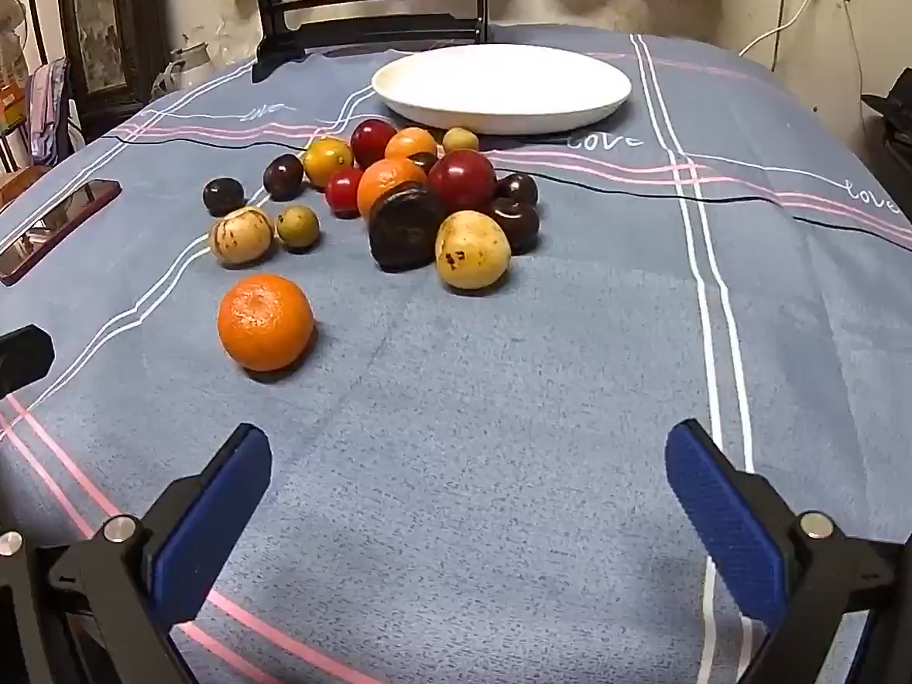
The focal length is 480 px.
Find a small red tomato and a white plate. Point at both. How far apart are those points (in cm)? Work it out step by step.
Small red tomato: at (341, 188), depth ≈ 29.5 cm
White plate: at (478, 87), depth ≈ 48.4 cm
Difference across the image ≈ 17.9 cm
Depth difference = 48.4 - 29.5 = 18.9 cm
Distance = √(difference across the image² + depth difference²) = √(17.9² + 18.9²) = 26.0 cm
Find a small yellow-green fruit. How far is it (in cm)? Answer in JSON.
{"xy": [298, 223], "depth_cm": 26.6}
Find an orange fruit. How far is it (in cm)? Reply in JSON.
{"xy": [264, 311], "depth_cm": 19.2}
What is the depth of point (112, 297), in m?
0.244
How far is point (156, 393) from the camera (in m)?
0.186
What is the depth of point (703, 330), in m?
0.209
